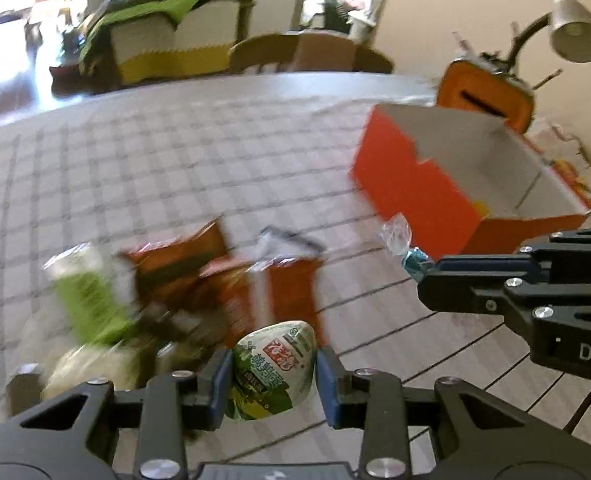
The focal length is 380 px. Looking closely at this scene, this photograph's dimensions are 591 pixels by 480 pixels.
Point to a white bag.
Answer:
(83, 368)

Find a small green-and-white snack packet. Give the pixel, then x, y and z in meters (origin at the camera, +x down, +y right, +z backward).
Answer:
(273, 376), at (0.049, -0.008, -0.134)

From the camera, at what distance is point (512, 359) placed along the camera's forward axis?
0.35m

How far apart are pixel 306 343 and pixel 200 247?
7.77 inches

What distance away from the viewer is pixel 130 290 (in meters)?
0.32

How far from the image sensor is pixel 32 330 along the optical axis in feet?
0.88

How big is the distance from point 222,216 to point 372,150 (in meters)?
0.20

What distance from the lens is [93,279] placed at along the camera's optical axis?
11.75 inches

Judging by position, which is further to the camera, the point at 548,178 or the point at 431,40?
the point at 431,40

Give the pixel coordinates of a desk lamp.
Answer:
(576, 29)

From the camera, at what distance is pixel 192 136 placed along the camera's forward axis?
508mm

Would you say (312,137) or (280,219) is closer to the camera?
(280,219)

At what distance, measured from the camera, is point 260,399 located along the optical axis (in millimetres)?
134

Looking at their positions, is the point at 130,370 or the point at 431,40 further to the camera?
the point at 431,40

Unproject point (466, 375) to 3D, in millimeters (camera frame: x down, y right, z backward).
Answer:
(127, 167, -328)

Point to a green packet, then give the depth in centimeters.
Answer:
(88, 296), 28.5 centimeters

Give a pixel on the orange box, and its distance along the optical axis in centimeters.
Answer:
(422, 188), 38.9 centimeters

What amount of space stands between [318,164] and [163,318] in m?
0.33

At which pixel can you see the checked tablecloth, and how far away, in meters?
(175, 167), 0.453 meters

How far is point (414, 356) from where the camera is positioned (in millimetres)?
333

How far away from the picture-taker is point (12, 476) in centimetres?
4.3

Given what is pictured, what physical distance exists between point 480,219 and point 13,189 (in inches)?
20.25

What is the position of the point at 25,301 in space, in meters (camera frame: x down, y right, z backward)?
(0.053, -0.245, -0.286)
